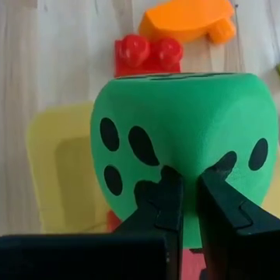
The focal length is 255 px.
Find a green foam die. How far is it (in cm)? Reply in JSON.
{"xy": [186, 124], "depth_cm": 9.5}
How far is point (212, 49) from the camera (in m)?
0.29
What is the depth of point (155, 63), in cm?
23.5
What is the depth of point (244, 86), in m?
0.11
